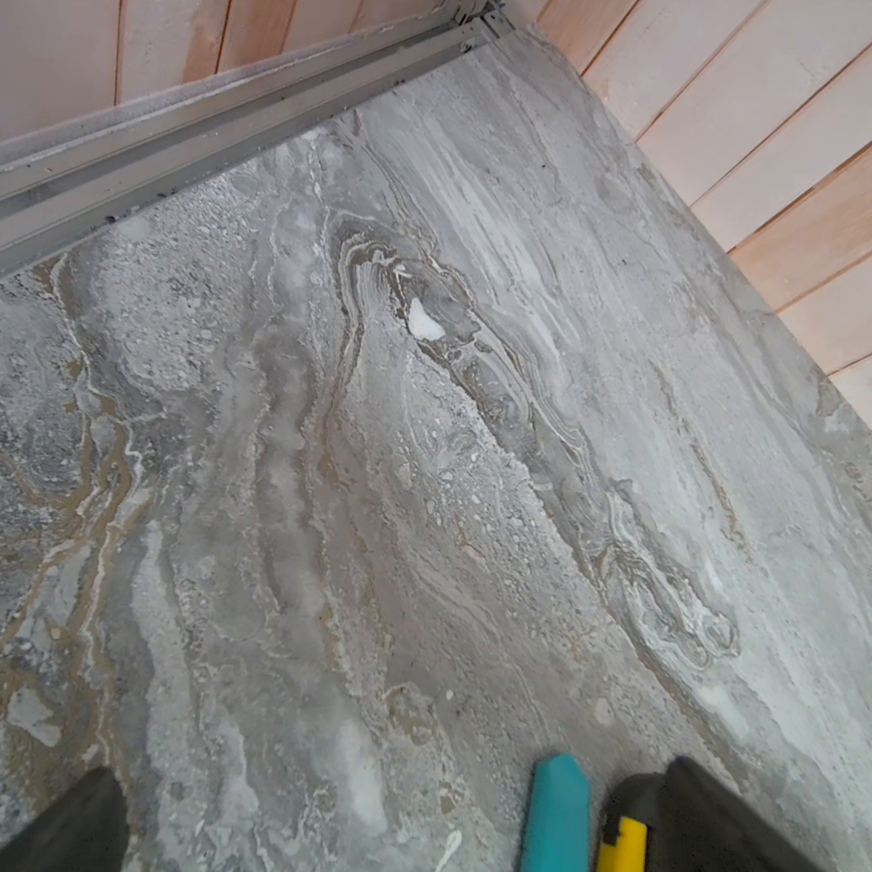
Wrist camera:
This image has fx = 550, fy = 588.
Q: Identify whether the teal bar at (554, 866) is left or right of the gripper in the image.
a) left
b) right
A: b
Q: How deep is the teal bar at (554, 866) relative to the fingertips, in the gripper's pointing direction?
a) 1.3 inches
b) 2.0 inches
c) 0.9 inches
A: b
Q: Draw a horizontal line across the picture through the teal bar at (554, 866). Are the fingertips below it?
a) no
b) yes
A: a
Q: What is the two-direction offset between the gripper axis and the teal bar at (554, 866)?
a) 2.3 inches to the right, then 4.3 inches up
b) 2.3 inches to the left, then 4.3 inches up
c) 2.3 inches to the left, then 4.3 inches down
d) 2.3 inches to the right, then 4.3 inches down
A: d
